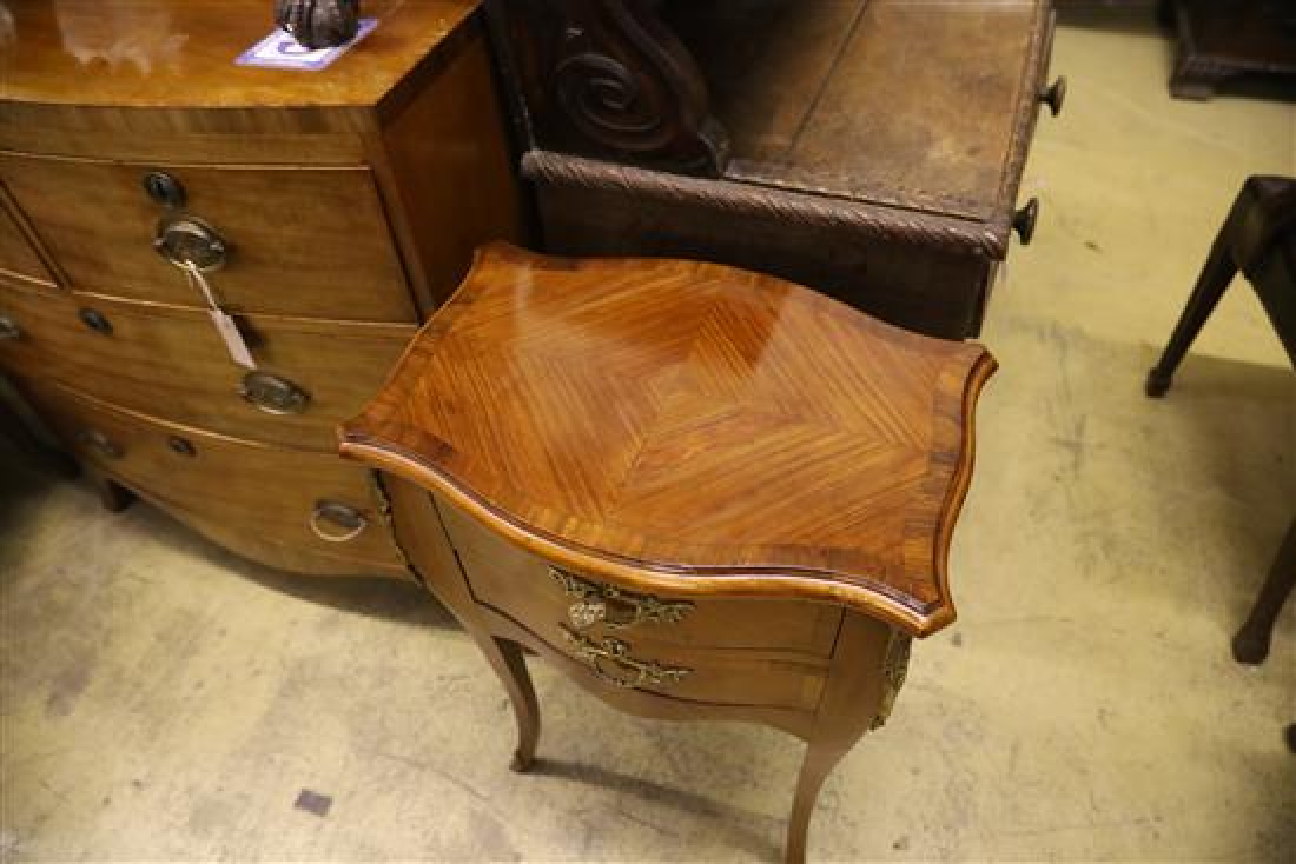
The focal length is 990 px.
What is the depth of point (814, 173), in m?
0.938
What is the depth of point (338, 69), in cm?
85.4
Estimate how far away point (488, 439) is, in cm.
79.1
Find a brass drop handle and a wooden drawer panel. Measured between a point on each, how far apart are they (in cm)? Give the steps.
Brass drop handle: pixel (616, 603), depth ≈ 77.0 cm
Wooden drawer panel: pixel (693, 625), depth ≈ 78.2 cm
Offset in the image plane ≈ 6.4 cm
Depth offset = 78.2 - 77.0 = 1.2 cm
Straight-line distance = sqrt(offset in the image plane^2 + depth offset^2) = sqrt(6.4^2 + 1.2^2) = 6.5 cm
